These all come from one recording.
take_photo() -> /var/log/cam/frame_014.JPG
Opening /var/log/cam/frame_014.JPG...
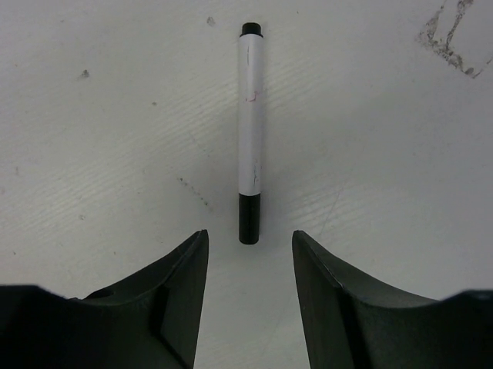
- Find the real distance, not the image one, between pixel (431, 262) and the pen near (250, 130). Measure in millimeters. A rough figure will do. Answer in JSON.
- {"answer_mm": 146}
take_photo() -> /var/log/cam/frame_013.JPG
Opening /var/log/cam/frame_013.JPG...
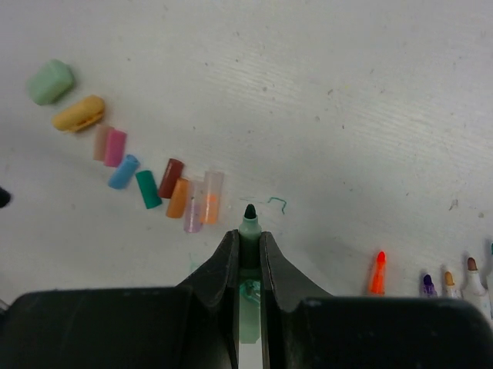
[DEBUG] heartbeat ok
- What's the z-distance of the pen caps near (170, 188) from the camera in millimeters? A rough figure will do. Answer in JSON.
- {"answer_mm": 235}
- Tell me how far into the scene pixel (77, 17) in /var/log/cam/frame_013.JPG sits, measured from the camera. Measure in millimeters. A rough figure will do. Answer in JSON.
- {"answer_mm": 255}
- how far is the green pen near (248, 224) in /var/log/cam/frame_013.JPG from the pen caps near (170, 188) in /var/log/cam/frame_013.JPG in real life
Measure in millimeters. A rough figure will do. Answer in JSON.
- {"answer_mm": 116}
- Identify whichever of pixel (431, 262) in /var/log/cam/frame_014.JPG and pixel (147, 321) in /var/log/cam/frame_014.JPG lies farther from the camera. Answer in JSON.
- {"answer": "pixel (431, 262) in /var/log/cam/frame_014.JPG"}
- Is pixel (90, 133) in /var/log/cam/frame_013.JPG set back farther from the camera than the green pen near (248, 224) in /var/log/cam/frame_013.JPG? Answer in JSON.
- {"answer": true}
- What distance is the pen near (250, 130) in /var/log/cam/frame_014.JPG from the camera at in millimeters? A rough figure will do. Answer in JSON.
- {"answer_mm": 175}
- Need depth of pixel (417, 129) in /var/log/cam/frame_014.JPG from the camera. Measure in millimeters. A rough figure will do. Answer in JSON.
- {"answer_mm": 181}
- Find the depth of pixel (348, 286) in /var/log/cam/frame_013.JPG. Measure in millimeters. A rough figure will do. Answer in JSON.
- {"answer_mm": 203}
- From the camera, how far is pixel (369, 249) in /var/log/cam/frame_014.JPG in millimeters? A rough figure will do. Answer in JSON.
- {"answer_mm": 195}
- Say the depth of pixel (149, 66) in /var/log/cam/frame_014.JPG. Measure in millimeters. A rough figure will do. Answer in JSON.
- {"answer_mm": 169}
